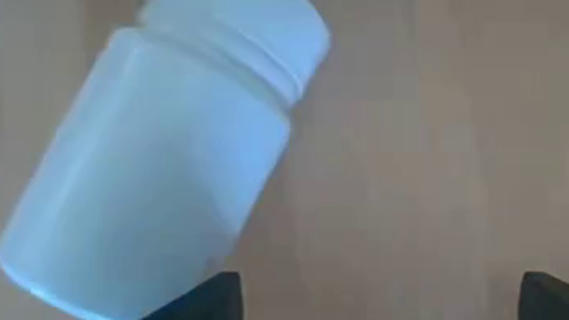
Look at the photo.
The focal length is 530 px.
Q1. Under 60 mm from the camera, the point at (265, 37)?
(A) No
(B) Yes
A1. A

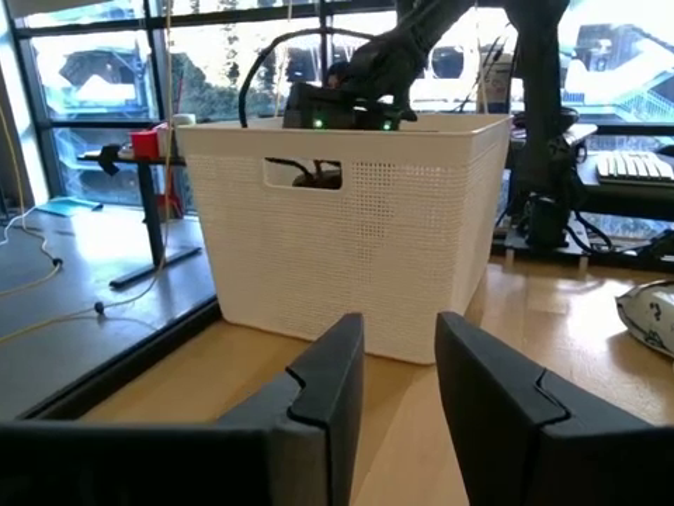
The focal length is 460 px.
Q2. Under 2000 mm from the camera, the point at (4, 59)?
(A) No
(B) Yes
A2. A

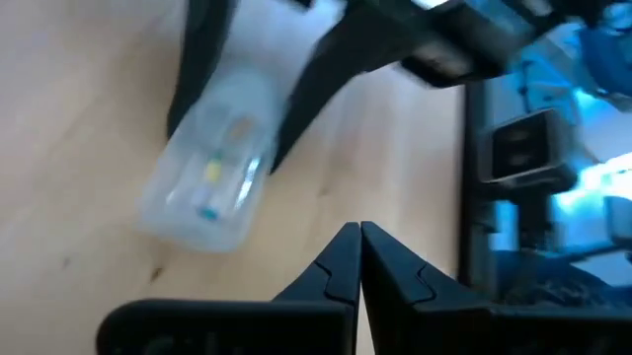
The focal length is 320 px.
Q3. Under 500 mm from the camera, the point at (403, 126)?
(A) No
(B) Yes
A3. B

